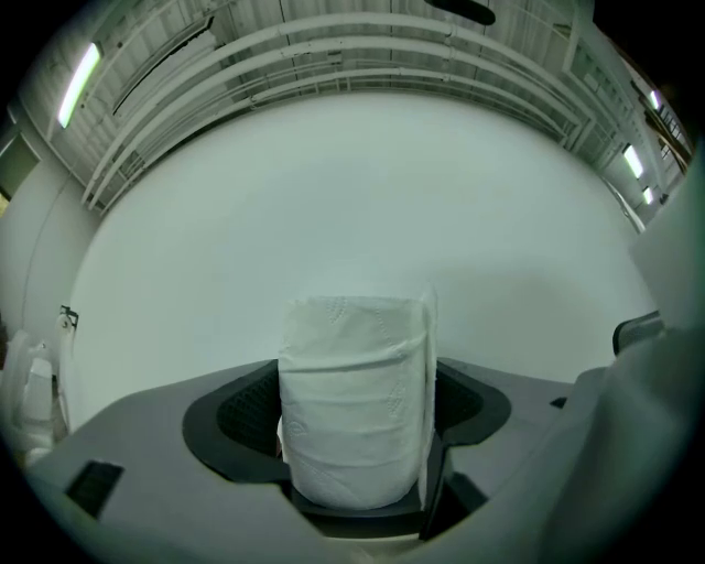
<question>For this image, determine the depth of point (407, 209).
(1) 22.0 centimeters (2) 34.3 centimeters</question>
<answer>1</answer>
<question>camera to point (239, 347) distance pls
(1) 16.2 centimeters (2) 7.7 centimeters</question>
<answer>1</answer>
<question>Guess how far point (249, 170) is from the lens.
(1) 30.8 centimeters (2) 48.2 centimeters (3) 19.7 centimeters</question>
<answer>1</answer>
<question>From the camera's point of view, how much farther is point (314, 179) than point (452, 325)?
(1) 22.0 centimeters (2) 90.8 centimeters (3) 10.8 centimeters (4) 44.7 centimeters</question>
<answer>3</answer>
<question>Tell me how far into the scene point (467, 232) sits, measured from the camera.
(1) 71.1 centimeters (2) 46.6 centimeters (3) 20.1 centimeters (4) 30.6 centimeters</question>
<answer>3</answer>
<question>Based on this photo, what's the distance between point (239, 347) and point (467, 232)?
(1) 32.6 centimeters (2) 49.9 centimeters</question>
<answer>1</answer>
